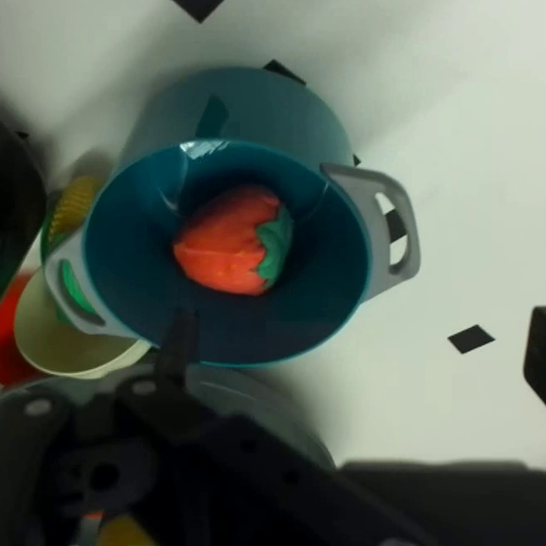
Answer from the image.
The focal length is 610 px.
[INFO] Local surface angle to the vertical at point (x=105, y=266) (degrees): 6°
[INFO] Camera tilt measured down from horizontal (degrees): 50°
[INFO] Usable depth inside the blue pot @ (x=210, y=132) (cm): 7.9 centimetres
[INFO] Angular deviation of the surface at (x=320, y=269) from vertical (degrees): 8°
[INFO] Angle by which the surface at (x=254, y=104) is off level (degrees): 86°
